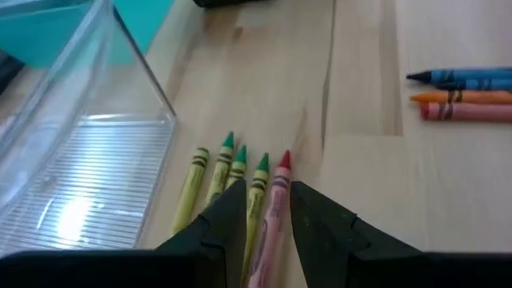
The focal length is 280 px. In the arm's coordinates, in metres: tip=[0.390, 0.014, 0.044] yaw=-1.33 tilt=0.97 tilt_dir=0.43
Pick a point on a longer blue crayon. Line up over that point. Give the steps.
Longer blue crayon: pixel (442, 76)
Where the gripper would land: (287, 230)
Error right in the picture ≈ 0.102 m
Error up in the picture ≈ 0.080 m
Picture right, in the arm's axes = (cos(yaw), sin(yaw)) = (cos(-1.33), sin(-1.33)) = (0.238, -0.971)
Picture up, in the arm's axes = (-sin(yaw), cos(yaw)) = (0.971, 0.238)
Move = error right × picture right + error up × picture up = 0.102 × (0.238, -0.971) + 0.080 × (0.971, 0.238) = (0.102, -0.080) m
Goal = tip + move = (0.390, 0.014) + (0.102, -0.080) = (0.492, -0.066) m
Length of the move = √(0.102² + (-0.080)²) = 0.130 m
Already lined up (within 0.02 m)? 0.130 ≥ 0.02, so no
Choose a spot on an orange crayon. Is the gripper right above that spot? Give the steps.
Orange crayon: pixel (500, 97)
Where the gripper would land: (287, 230)
Error right in the picture ≈ 0.121 m
Error up in the picture ≈ 0.058 m
Picture right, in the arm's axes = (cos(yaw), sin(yaw)) = (cos(-1.33), sin(-1.33)) = (0.238, -0.971)
Picture up, in the arm's axes = (-sin(yaw), cos(yaw)) = (0.971, 0.238)
Move = error right × picture right + error up × picture up = 0.121 × (0.238, -0.971) + 0.058 × (0.971, 0.238) = (0.085, -0.104) m
Goal = tip + move = (0.390, 0.014) + (0.085, -0.104) = (0.475, -0.090) m
Length of the move = √(0.085² + (-0.104)²) = 0.134 m
Lined up (within 0.02 m)? 0.134 ≥ 0.02, so no
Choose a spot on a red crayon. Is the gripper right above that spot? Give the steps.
Red crayon: pixel (263, 260)
Where the gripper would land: (287, 230)
Error right in the picture ≈ -0.013 m
Error up in the picture ≈ -0.015 m
Picture right, in the arm's axes = (cos(yaw), sin(yaw)) = (cos(-1.33), sin(-1.33)) = (0.238, -0.971)
Picture up, in the arm's axes = (-sin(yaw), cos(yaw)) = (0.971, 0.238)
Move = error right × picture right + error up × picture up = -0.013 × (0.238, -0.971) + (-0.015) × (0.971, 0.238) = (-0.018, 0.009) m
Goal = tip + move = (0.390, 0.014) + (-0.018, 0.009) = (0.372, 0.023) m
Length of the move = √((-0.018)² + 0.009²) = 0.02012 m
Lined up (within 0.02 m)? 0.02012 ≥ 0.02, so no
